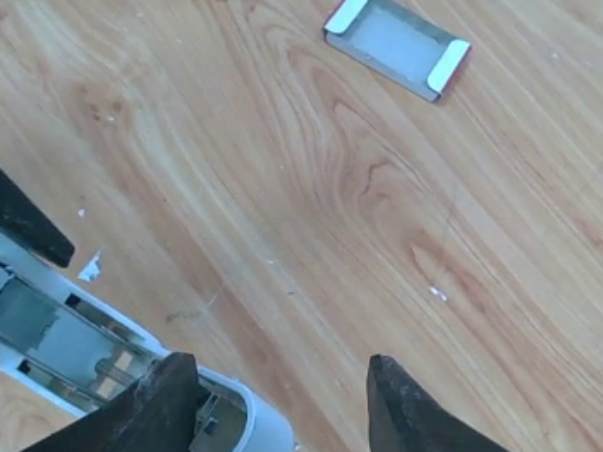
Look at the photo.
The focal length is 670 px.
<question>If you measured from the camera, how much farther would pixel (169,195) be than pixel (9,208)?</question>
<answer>Something like 7.1 in.</answer>
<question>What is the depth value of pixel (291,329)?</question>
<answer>The camera is 11.8 in from pixel (291,329).</answer>
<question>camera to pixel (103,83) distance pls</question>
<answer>Approximately 13.3 in.</answer>
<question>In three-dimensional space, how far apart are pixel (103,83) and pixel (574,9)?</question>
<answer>approx 10.6 in</answer>
